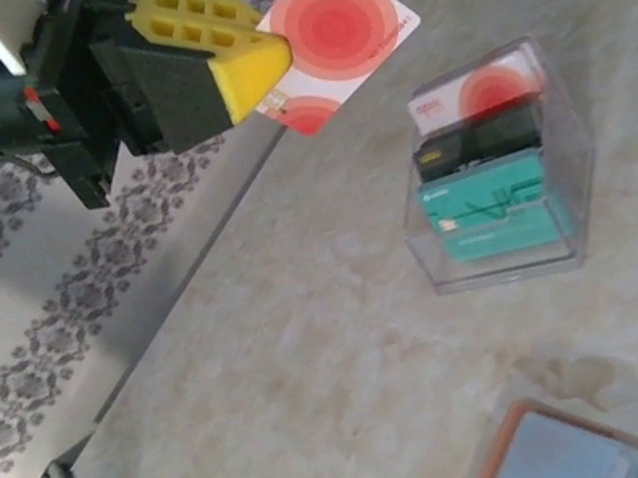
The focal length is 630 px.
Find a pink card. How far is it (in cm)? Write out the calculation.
Location: (343, 26)
Endpoints: (269, 11), (363, 82)
Apparent span = √((363 − 269)² + (82 − 11)²) = 118 px
Physical span ≈ 5.1 cm
Distance = focal length × physical span / apparent span = 630 × 5.1 / 118 = 27.2 cm
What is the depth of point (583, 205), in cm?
37.2
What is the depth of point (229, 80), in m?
0.25
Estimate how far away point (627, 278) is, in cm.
33.2
